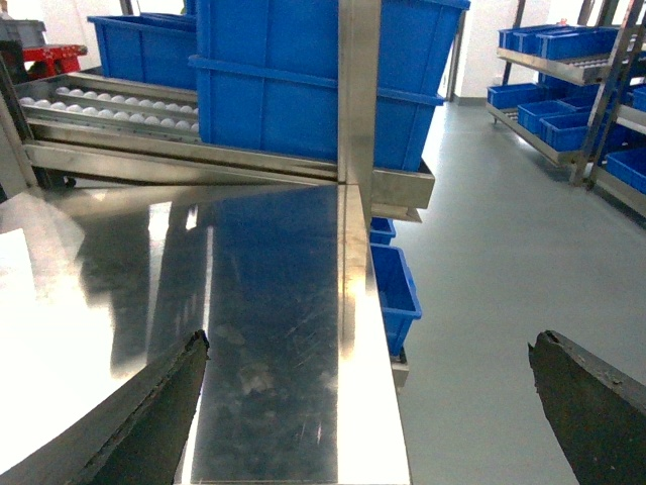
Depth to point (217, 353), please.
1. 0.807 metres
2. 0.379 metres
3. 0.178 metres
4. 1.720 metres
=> 2.
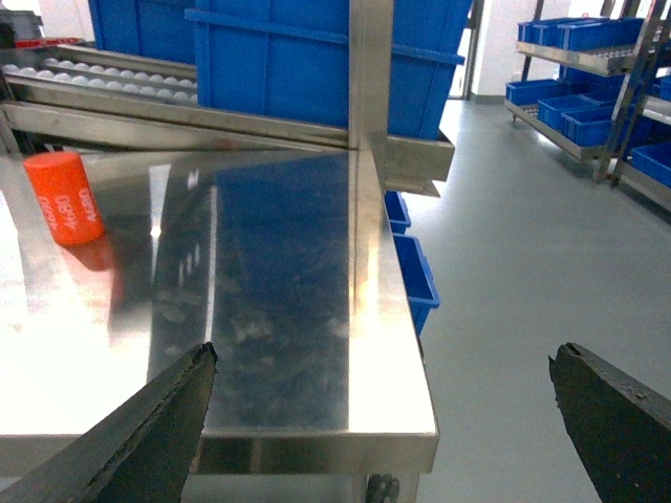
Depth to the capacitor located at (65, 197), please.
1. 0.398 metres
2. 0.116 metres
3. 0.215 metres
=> 1.
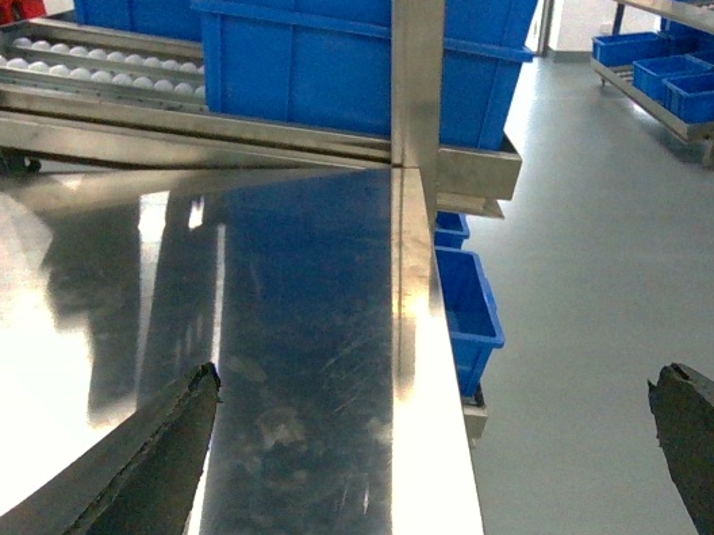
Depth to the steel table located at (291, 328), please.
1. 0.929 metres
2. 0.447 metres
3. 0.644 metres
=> 2.
